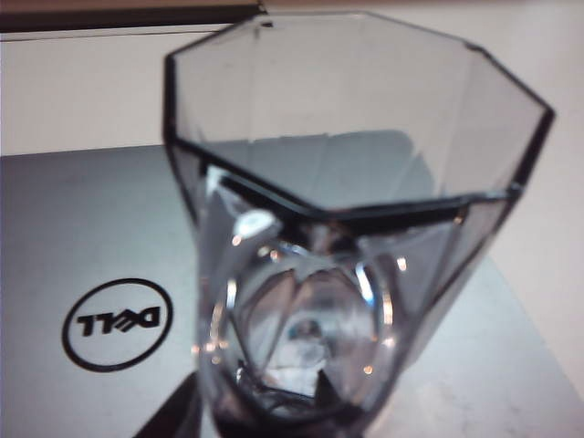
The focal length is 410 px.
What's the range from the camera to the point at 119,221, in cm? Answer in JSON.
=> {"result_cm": 19.3}
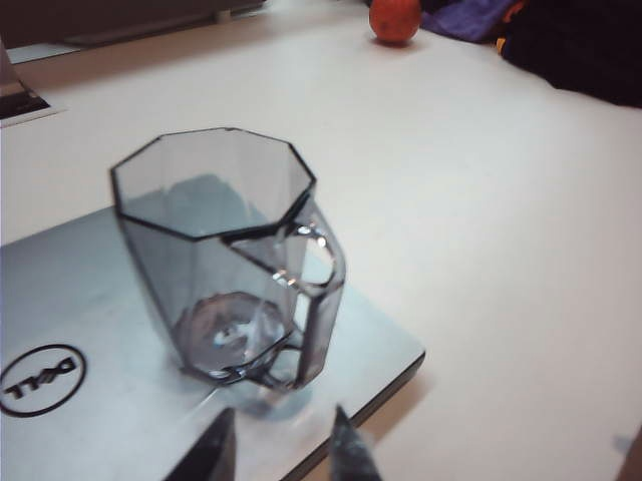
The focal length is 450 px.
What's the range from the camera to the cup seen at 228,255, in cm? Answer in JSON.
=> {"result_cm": 16.1}
